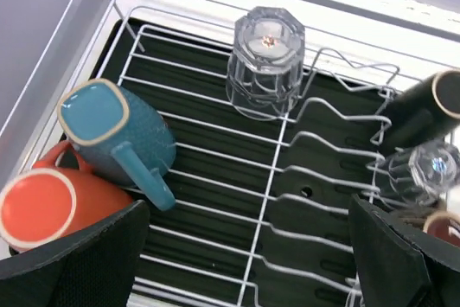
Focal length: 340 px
Is the teal mug at pixel (115, 133) hovering to the left of the claw?

Yes.

where is the dish rack at pixel (210, 177) relative to the orange mug at pixel (32, 211) in camera left/right, up/down, forward/back terms? Answer in meters.

0.103 right; 0.021 up; 0.126 forward

relative to the orange mug at pixel (32, 211), is the teal mug at pixel (115, 133) down or up in the photo

up

